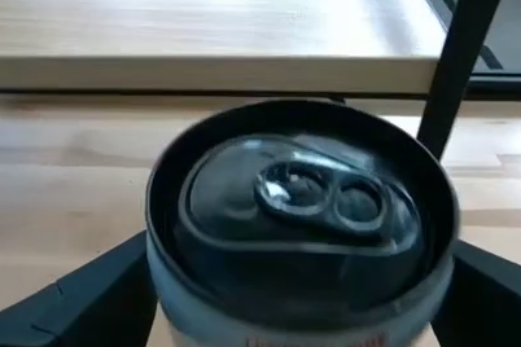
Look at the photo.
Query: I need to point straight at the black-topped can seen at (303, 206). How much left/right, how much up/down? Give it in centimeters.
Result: 0.0 to the right and 2.4 up
